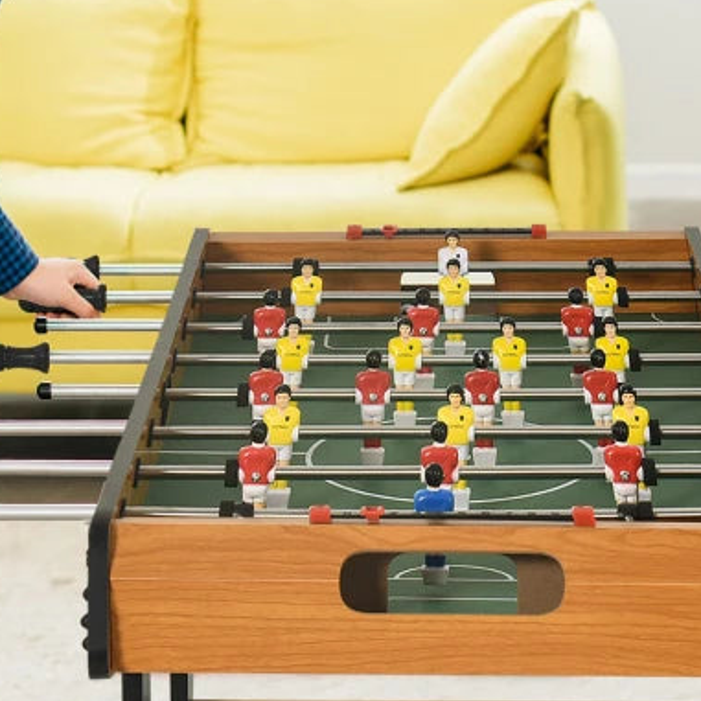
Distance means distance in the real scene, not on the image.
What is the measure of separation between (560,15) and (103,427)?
7.53 feet

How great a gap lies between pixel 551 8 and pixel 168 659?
2636mm

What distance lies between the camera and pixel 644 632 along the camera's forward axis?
167cm

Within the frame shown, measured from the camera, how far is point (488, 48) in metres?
4.13

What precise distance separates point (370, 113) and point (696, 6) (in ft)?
6.38

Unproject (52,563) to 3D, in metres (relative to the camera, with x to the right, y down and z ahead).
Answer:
(-0.51, 0.37, 3.67)

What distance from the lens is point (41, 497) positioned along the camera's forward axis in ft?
13.3

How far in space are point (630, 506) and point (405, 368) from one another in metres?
0.46

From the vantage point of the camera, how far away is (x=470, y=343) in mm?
2293

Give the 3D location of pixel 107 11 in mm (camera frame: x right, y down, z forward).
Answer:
(-523, -730, 4567)

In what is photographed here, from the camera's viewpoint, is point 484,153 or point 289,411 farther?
point 484,153

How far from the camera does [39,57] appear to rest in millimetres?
4490

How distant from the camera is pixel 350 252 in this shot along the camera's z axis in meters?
2.50

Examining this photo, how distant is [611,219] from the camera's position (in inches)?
159

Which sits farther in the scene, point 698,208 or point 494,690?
point 698,208

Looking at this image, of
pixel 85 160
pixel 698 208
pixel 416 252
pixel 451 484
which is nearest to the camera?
pixel 451 484

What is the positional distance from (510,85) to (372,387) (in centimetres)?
211

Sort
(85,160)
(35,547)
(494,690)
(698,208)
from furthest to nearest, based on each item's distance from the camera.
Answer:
(698,208)
(85,160)
(35,547)
(494,690)

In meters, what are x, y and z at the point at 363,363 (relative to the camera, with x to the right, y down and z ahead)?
(0.01, 0.01, 2.24)

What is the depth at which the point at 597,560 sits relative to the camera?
166 centimetres

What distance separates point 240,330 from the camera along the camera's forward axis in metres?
2.26

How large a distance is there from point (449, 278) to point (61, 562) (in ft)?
4.95

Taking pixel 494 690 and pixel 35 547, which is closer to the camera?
pixel 494 690
